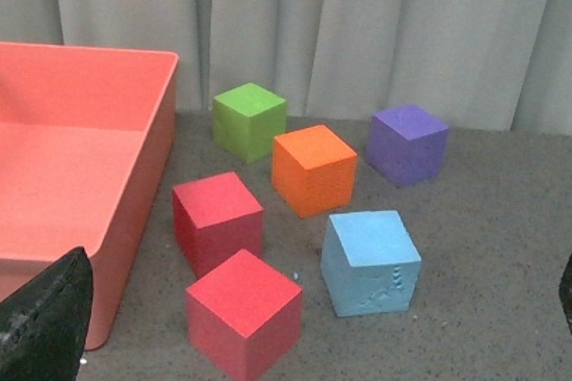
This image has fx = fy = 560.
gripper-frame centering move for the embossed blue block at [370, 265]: right 6 cm / down 21 cm
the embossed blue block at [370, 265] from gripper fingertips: 33 cm
